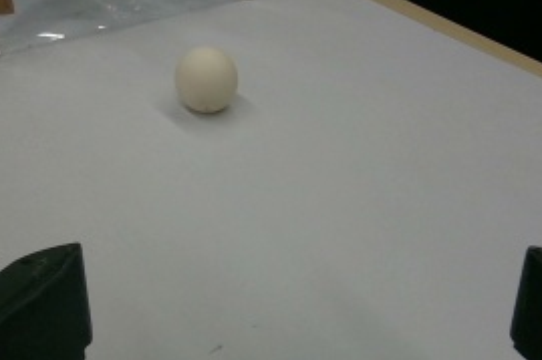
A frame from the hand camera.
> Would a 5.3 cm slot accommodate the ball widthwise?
Yes
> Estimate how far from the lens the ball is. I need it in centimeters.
26.1 cm
